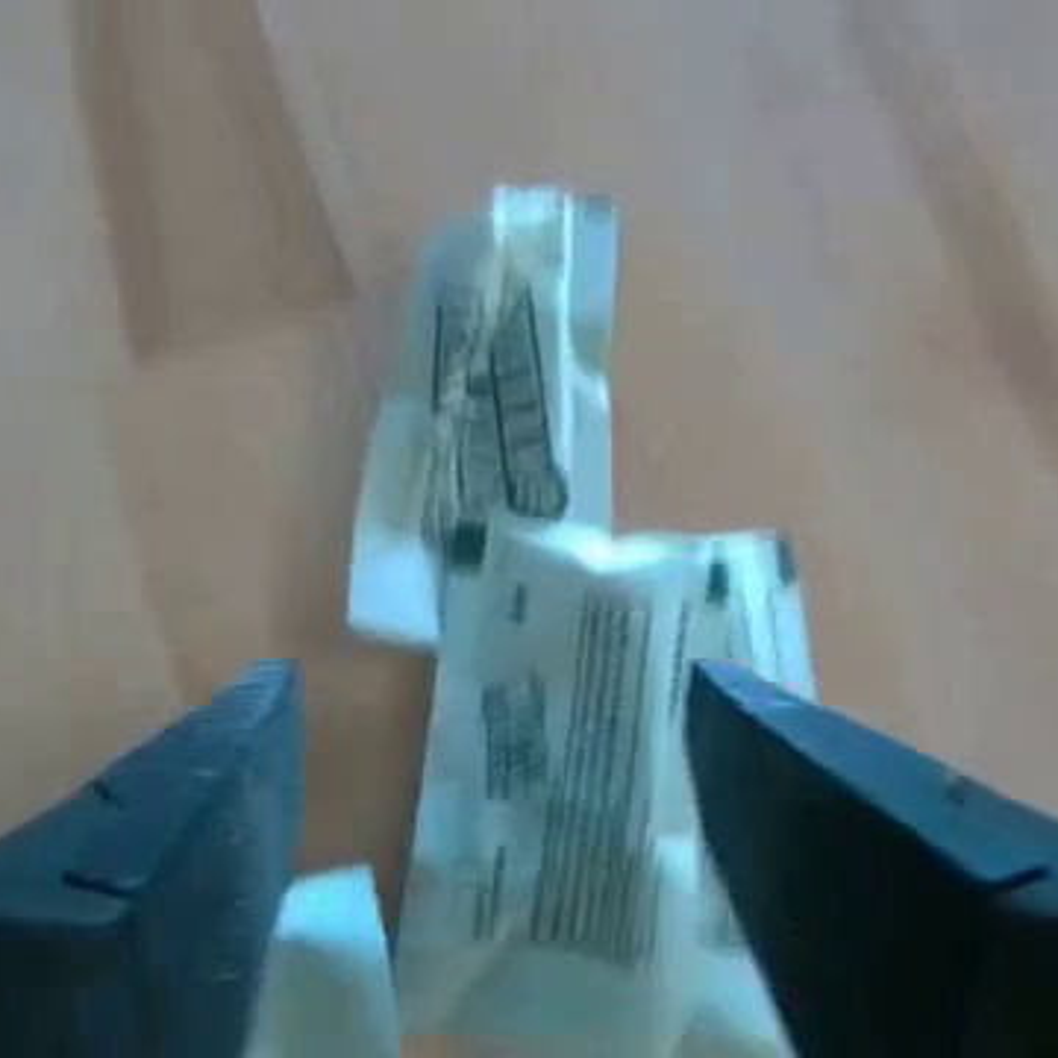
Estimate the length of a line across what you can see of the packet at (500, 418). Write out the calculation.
Physical size ≈ 3.0 cm
Endpoints: (381, 409), (609, 428)
Apparent size = √((609 − 381)² + (428 − 409)²) = 229 px
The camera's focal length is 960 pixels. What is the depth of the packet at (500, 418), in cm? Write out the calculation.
Depth = focal length × physical size / apparent size = 960 × 3.0 / 229 = 12.6 cm
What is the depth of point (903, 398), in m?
0.135
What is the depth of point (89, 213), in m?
0.133
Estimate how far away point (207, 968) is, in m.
0.073
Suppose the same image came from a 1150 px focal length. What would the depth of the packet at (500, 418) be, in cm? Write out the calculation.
Depth = focal length × physical size / apparent size = 1150 × 3.0 / 229 = 15.1 cm
